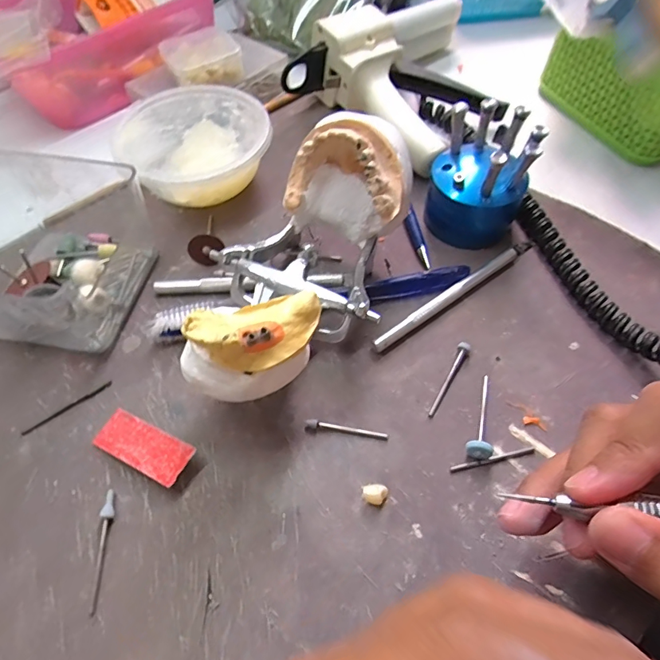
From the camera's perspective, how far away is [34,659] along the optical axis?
0.181 m

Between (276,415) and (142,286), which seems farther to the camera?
(142,286)

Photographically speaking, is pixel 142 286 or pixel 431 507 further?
pixel 142 286

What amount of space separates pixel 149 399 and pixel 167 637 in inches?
4.35

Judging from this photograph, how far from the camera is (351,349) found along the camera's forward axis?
255mm

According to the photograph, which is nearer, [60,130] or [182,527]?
[182,527]

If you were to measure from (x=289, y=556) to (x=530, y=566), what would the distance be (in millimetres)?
107

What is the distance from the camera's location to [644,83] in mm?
308

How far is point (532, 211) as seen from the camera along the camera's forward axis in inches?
11.70

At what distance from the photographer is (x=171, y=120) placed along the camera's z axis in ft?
1.020

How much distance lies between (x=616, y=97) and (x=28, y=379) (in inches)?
17.19

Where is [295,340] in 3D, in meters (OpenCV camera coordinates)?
(-0.015, 0.005, 0.190)

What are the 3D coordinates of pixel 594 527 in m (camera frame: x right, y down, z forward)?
(0.082, 0.061, 0.137)

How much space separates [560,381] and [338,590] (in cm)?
15.7

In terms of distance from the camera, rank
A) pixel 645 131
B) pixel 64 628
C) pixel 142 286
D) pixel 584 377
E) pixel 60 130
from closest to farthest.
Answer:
pixel 64 628 < pixel 584 377 < pixel 142 286 < pixel 645 131 < pixel 60 130

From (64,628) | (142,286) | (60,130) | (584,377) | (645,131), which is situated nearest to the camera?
(64,628)

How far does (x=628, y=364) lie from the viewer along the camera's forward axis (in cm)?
24.8

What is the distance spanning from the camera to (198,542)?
0.663 feet

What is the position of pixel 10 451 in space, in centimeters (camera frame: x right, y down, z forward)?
(-16.3, 6.2, 22.5)

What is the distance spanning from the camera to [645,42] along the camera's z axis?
0.979 feet

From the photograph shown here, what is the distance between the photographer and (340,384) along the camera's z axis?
0.242m

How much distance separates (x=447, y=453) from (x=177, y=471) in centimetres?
13.1

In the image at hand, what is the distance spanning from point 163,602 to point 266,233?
0.708 ft
